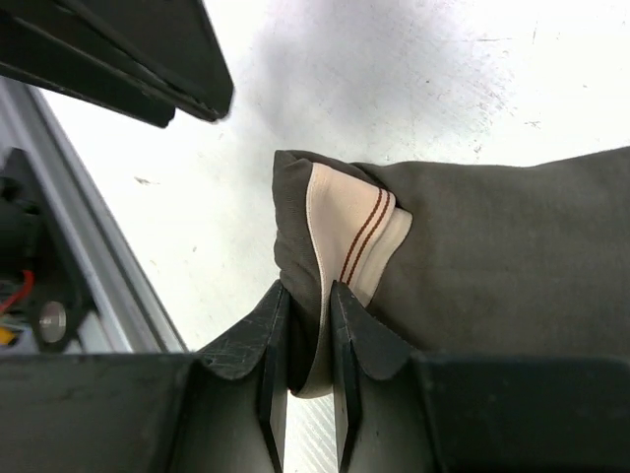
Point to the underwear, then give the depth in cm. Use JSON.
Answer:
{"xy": [492, 228], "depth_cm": 13.5}

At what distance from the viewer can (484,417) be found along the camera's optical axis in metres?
0.03

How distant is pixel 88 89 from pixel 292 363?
116 mm

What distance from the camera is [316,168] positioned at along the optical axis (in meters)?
0.14

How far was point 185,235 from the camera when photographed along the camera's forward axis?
0.749 ft

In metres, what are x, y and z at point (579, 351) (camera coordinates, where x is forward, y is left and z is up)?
(0.118, -0.082, -0.036)

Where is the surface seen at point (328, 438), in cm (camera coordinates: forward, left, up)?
(16.5, -0.7, -8.7)

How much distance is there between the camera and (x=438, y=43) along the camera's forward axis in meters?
0.16

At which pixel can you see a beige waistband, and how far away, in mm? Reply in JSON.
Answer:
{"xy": [344, 236], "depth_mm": 140}

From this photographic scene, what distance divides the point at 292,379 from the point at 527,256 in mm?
87

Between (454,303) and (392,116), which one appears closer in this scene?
(454,303)

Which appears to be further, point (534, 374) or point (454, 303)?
point (454, 303)

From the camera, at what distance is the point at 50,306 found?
29.1 cm

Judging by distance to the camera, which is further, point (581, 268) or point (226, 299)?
point (226, 299)

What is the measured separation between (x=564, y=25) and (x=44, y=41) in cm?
17.5

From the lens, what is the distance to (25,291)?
31.0 centimetres

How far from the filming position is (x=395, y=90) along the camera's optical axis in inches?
6.58

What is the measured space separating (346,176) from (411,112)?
0.05 meters

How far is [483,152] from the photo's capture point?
14.5 cm
